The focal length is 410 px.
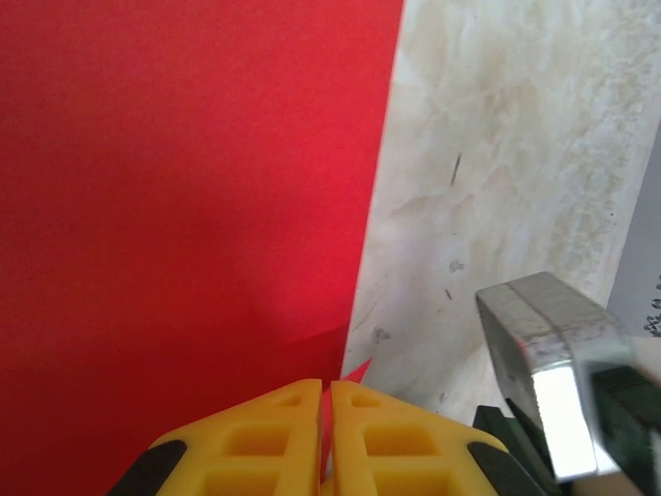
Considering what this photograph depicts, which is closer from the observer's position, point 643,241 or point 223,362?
point 223,362

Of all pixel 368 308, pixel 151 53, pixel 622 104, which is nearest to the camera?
pixel 151 53

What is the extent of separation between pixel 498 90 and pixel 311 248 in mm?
112

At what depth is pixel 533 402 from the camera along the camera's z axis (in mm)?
92

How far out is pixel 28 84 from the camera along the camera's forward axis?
6.0cm

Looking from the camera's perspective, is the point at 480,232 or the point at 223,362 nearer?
the point at 223,362

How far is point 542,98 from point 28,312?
0.729 ft

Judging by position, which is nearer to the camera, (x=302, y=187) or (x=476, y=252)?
(x=302, y=187)

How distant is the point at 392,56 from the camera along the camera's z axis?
0.379 feet

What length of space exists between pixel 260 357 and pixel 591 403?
0.07 meters

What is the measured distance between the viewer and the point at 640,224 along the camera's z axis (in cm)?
49.6

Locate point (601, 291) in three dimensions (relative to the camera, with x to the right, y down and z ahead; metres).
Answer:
(0.307, 0.049, 0.461)

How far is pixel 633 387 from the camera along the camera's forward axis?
7.5 cm

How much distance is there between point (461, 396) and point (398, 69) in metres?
0.18

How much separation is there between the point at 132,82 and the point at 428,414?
79mm

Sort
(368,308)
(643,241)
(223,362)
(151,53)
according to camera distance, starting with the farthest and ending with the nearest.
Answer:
(643,241) > (368,308) > (223,362) > (151,53)

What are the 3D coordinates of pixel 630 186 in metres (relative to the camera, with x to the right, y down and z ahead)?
(0.318, -0.065, 0.432)

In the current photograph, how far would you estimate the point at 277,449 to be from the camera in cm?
7.1

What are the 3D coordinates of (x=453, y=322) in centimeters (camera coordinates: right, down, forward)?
(5.7, 3.5, 19.0)

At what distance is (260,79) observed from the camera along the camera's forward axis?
0.09 meters

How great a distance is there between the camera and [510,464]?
5.8 centimetres

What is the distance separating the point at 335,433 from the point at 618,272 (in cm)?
58.8

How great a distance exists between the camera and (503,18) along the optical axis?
155mm
